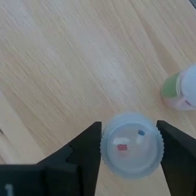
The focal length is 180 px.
Ignoring left-right and up-down, how far ahead of the fingers along the gripper's axis is the green label at pixel (170, 86)? Answer in a sentence. -> Depth-wise, along the approach, the green label at pixel (170, 86) lies in front of the fingers by 39 mm.
The small translucent bottle at pixel (131, 146) — depth? Answer in a sentence. -> From where the picture was taken, the small translucent bottle at pixel (131, 146) is about 90 mm away.
Would the tool's pointing direction hit within 18 mm of the green label at pixel (170, 86)? Return a boolean. -> False
